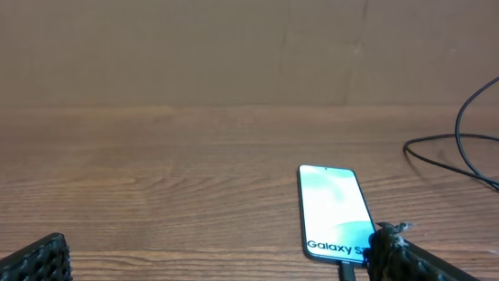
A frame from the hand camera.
The arm's lateral step to align the jaws with the phone is 14 centimetres right.
Only counting the approach direction, the phone is forward of the fingertip plane by 19 centimetres.
